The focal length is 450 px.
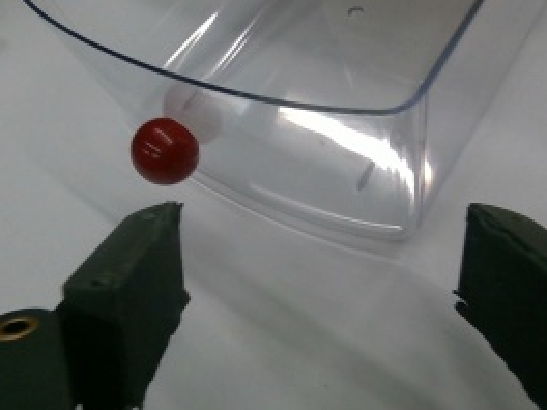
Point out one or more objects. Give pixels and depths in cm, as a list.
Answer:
- red knob (164,150): 11.1 cm

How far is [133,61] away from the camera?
19.3 cm

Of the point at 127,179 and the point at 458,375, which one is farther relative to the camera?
the point at 127,179

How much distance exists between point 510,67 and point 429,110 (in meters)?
0.035

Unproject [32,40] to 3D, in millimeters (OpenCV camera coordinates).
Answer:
(-120, -82, 225)

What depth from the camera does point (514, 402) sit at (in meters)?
0.099

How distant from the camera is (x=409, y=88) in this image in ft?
0.524

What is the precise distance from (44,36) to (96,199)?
0.388 feet

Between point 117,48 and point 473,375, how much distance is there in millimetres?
194

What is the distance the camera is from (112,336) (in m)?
0.065

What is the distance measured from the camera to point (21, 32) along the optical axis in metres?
0.232

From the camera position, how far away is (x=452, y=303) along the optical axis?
0.375 ft

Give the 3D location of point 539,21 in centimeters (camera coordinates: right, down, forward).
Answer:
(10.1, -6.9, 16.6)

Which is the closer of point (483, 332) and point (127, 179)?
point (483, 332)

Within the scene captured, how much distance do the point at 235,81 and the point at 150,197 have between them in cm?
5.9

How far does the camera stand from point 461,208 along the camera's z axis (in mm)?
129

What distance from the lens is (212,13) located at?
210mm

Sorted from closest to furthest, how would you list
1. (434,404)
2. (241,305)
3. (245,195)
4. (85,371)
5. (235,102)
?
1. (85,371)
2. (434,404)
3. (241,305)
4. (245,195)
5. (235,102)
